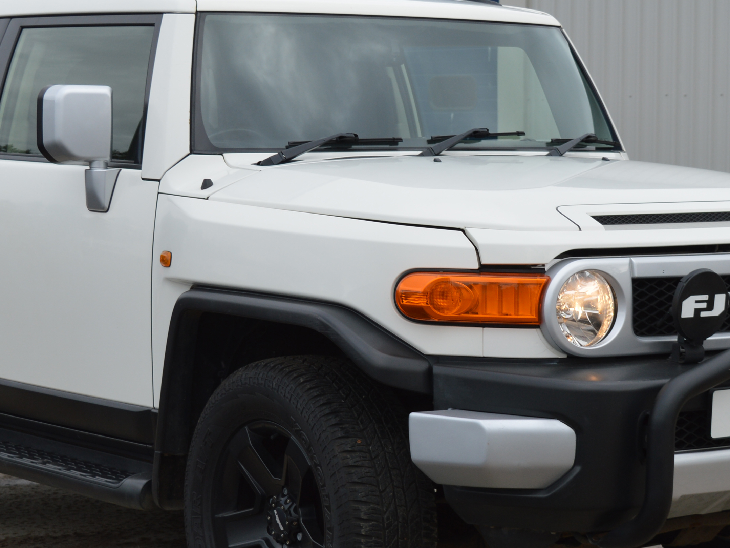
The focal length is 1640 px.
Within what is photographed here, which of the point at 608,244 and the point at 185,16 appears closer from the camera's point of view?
the point at 608,244

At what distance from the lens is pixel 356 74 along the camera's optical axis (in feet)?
16.5

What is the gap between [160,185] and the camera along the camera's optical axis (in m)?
4.66

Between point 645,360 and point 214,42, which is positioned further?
point 214,42

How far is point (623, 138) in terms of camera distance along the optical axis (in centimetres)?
1494

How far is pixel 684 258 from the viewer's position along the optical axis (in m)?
3.96

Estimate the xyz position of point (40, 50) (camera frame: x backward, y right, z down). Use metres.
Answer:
(-5.36, -1.06, -0.73)

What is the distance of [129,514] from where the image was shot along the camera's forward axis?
620 cm

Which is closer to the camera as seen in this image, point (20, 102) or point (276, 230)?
point (276, 230)

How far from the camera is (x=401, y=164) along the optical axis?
4.65 m

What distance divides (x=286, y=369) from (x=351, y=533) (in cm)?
48

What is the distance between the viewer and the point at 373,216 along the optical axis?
4.07 meters

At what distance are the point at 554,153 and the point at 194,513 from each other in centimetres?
168

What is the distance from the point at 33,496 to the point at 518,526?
3.17 metres

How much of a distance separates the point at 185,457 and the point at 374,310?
3.21ft

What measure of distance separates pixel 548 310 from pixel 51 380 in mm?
1860

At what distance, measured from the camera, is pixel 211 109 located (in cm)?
479

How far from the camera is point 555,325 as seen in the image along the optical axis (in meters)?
3.83

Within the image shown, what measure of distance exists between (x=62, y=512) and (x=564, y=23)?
394 inches

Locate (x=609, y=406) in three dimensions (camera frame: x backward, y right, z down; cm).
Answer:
(-374, 56, 30)

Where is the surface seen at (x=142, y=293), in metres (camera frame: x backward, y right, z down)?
(-4.65, -0.63, 0.06)
